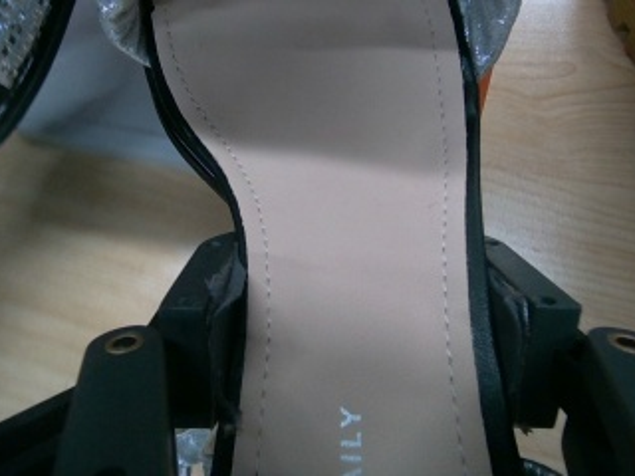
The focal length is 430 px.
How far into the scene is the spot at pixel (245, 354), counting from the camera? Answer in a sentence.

From the lens, the spot at pixel (245, 354) is about 0.074 metres away.

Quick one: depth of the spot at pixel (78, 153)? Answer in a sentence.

The spot at pixel (78, 153) is at a depth of 0.216 metres.

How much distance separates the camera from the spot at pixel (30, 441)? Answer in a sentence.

Measured from the camera, the spot at pixel (30, 441) is 0.060 metres away.

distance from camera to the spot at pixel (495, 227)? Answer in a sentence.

Seen from the camera, the spot at pixel (495, 227) lies at a depth of 0.166 metres.

